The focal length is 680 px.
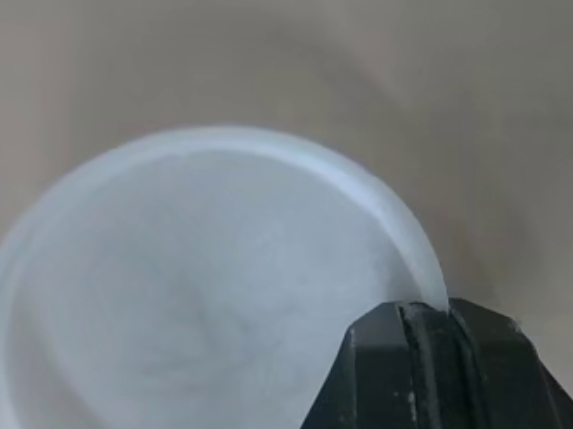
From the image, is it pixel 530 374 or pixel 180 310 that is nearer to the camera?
pixel 530 374

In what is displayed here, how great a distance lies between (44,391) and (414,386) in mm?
60

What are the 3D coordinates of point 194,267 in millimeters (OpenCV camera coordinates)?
(-14, 8, 105)

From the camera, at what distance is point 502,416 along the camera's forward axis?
0.061 m

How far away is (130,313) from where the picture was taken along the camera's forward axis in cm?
10.5

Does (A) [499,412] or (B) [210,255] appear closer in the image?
(A) [499,412]

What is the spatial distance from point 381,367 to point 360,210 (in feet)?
0.111

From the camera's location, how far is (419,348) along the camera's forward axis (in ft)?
0.238

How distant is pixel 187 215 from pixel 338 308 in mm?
26

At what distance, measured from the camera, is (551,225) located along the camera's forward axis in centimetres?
10.9

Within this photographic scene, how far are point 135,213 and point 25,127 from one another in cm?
3.7

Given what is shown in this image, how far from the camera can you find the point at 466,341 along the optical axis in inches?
2.85

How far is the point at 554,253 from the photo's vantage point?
108 millimetres

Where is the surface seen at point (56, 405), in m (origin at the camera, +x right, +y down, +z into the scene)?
(-0.033, 0.028, 0.101)

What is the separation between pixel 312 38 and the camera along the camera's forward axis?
0.389 feet

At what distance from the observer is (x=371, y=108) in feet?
0.383

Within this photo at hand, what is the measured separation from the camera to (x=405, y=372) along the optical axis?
0.068m

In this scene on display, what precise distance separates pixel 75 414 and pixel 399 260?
5.3 cm

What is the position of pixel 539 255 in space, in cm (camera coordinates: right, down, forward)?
(4.2, 0.7, 10.9)
